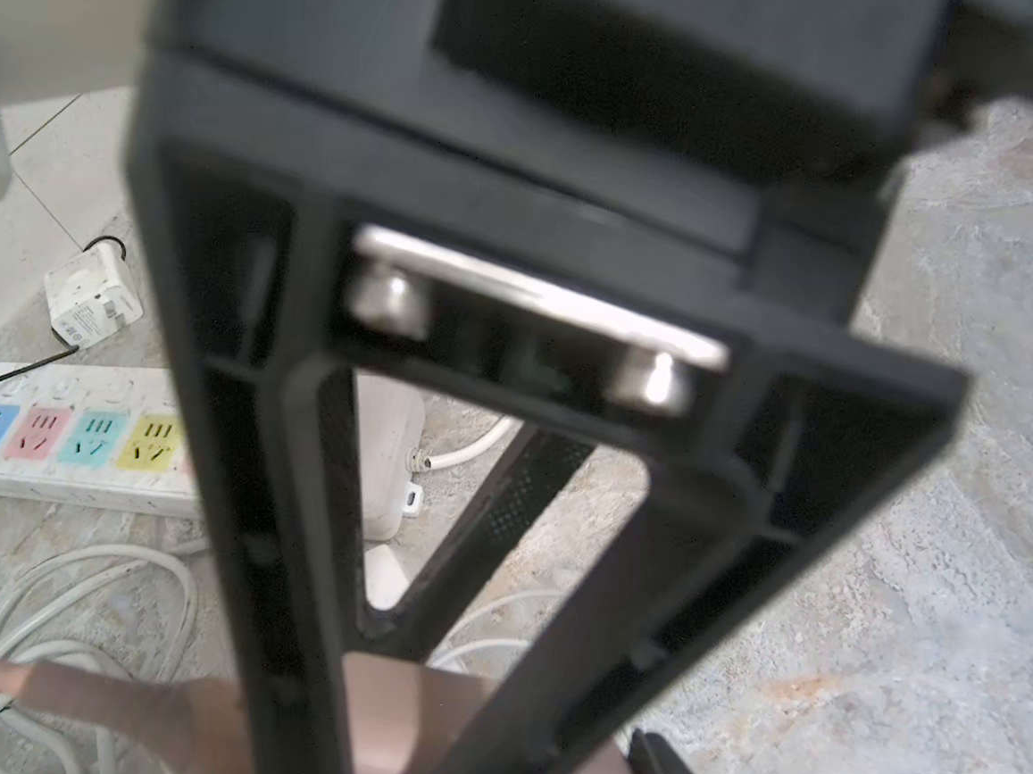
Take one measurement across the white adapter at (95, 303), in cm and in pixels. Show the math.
True span ≈ 6.1 cm
Endpoints: (73, 259), (111, 334)
Span in the image = sqrt((111 - 73)^2 + (334 - 259)^2) = 84 px
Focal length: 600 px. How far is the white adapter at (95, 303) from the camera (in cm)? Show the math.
Distance from the camera = focal length * true span / span in the image = 600 * 6.1 / 84 = 43.6 cm
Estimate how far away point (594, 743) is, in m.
0.060
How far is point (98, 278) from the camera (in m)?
0.432
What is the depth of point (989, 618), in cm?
23.7
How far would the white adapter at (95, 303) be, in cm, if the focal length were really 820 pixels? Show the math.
Distance from the camera = focal length * true span / span in the image = 820 * 6.1 / 84 = 59.5 cm
